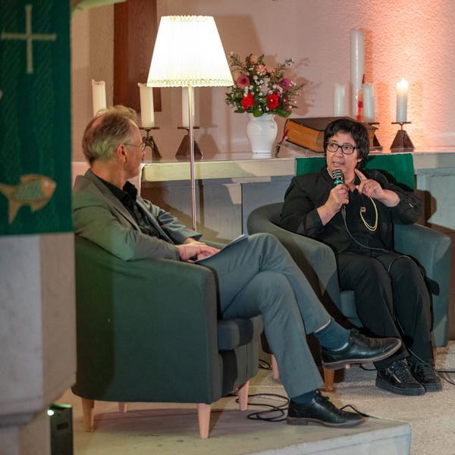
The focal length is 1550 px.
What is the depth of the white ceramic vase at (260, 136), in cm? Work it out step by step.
Opposite edges: (263, 114), (263, 158)
Real span ≈ 20.9 cm
Span in the image = 158 - 114 = 44 px
Distance = focal length × real span / span in the image = 1550 × 20.9 / 44 = 736.2 cm
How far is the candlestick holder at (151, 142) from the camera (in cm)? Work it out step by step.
Opposite edges: (149, 127), (153, 161)
Real span ≈ 16.1 cm
Span in the image = √((153 - 149)² + (161 - 127)²) = 34 px
Distance = focal length × real span / span in the image = 1550 × 16.1 / 34 = 734.0 cm
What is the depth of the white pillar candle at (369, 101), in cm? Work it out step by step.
Opposite edges: (368, 83), (369, 123)
Real span ≈ 20.5 cm
Span in the image = √((369 - 368)² + (123 - 83)²) = 40 px
Distance = focal length × real span / span in the image = 1550 × 20.5 / 40 = 794.4 cm
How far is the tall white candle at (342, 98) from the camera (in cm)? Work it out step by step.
Opposite edges: (341, 84), (341, 116)
Real span ≈ 16.3 cm
Span in the image = 116 - 84 = 32 px
Distance = focal length × real span / span in the image = 1550 × 16.3 / 32 = 789.5 cm
